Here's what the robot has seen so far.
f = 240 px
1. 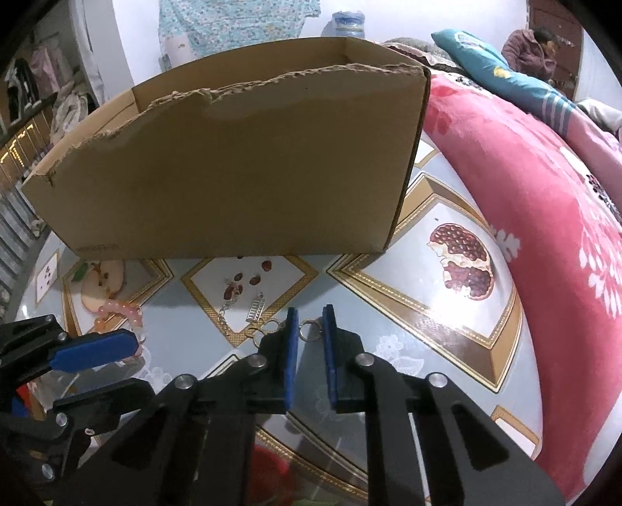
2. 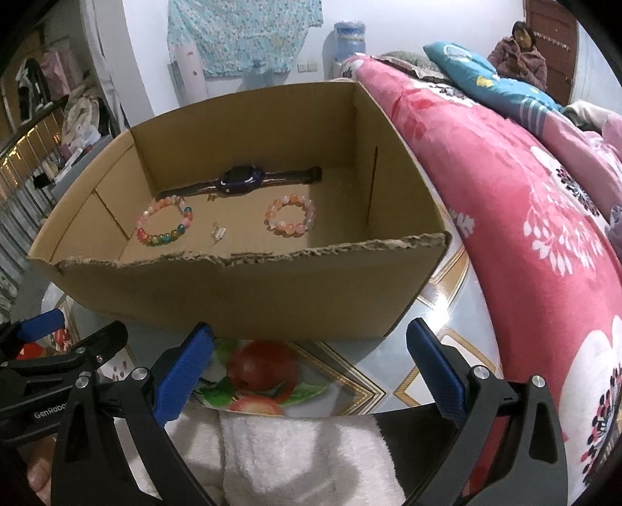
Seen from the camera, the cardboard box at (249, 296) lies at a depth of 10.3 centimetres.
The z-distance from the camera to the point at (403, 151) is 10.8 centimetres.
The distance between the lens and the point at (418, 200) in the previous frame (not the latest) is 17.7 centimetres.
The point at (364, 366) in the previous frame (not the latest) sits 7.6 centimetres from the camera.
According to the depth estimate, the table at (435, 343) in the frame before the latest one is 11.6 centimetres from the camera.
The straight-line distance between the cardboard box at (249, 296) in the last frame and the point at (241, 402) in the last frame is 10.3 centimetres.
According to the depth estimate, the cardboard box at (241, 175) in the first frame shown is 10.1 centimetres from the camera.
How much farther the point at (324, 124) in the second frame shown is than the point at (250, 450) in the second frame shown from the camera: 11.0 centimetres.
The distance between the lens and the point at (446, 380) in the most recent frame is 6.7 centimetres.
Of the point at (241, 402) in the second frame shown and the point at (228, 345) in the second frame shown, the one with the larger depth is the point at (228, 345) in the second frame shown.
